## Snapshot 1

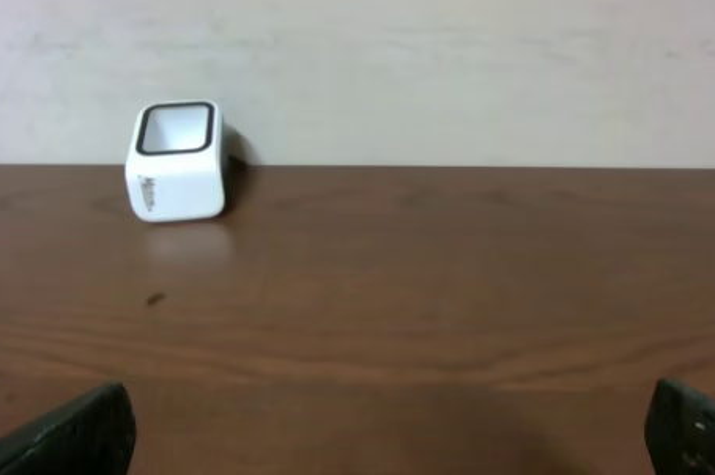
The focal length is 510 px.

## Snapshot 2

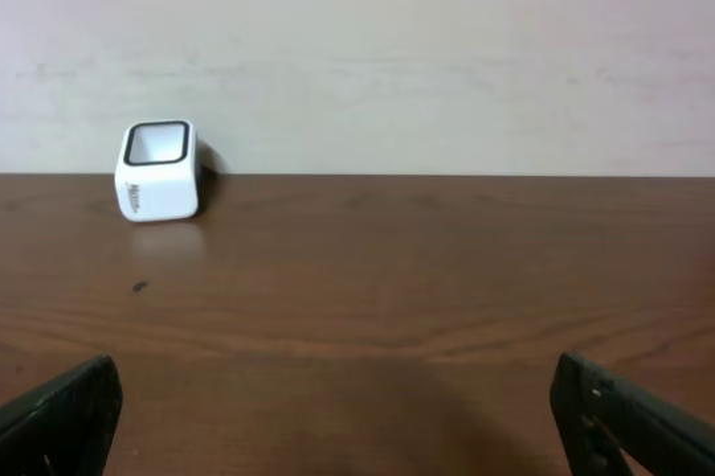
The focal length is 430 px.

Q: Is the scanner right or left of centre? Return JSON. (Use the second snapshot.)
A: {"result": "left"}
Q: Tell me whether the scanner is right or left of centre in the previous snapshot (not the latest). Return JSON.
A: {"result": "left"}
